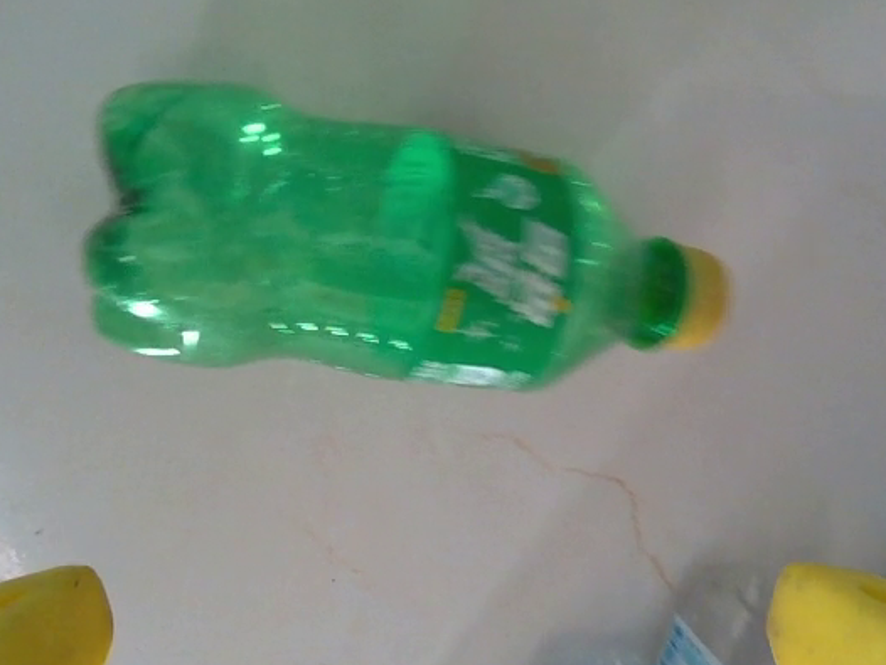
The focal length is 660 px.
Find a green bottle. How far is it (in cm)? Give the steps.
Position in the image: (376, 250)
Edge pixels: (398, 378), (417, 128)
Span in pixels = sqrt((417 - 398)**2 + (378 - 128)**2) = 251 px
Physical span ~ 5.4 cm
Distance from the camera = focal length * physical span / span in pixels = 660 * 5.4 / 251 = 14.2 cm
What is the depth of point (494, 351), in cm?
14.5
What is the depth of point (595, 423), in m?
0.24
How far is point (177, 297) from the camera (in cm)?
12.6
